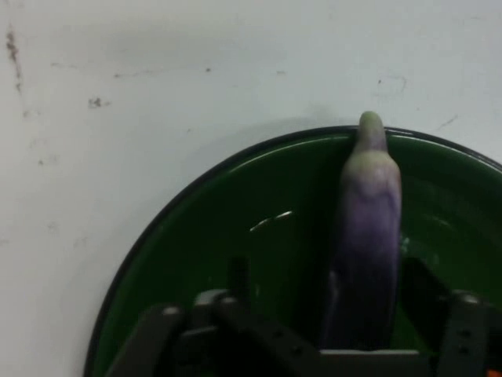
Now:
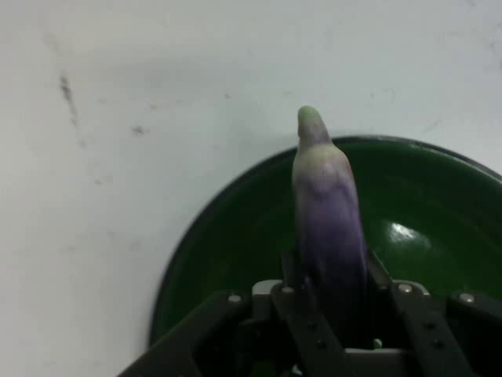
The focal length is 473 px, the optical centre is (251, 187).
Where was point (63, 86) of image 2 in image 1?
[10, 43]
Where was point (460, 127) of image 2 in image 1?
[480, 126]
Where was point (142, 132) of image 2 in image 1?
[101, 105]
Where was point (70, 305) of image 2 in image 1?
out of view
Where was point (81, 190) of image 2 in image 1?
[21, 172]
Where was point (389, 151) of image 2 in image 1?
[399, 149]
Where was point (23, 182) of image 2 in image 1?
out of view
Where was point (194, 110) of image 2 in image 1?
[168, 84]
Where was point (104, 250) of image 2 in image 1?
[45, 248]
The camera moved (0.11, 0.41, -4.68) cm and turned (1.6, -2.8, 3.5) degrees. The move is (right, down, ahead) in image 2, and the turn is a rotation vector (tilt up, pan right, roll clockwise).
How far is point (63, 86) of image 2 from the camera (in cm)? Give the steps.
Match in image 1: (10, 43)
Lens distortion: small
Without the rotation = (10, 43) rotated by (-1.6, 2.8, -3.5) degrees = (32, 74)
Shift in x = 32 - 63 = -31 px
Pixels from centre = 32 - 251 = -219 px
Depth = (focal length * move right - pixels from centre * move ahead) / shift = (473 * 0.11 - (-219) * (-4.68)) / (-31) = (52.03 - 1024.92) / (-31) = -972.89 / (-31) = 31.4 cm
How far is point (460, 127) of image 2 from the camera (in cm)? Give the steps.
Match in image 1: (480, 126)
Lens distortion: small
Without the rotation = (480, 126) rotated by (-1.6, 2.8, -3.5) degrees = (504, 123)
Shift in x = 504 - 460 = 44 px
Pixels from centre = 504 - 251 = 253 px
Depth = (focal length * move right - pixels from centre * move ahead) / shift = (473 * 0.11 - 253 * (-4.68)) / 44 = (52.03 - (-1184.04)) / 44 = 1236.07 / 44 = 28.1 cm
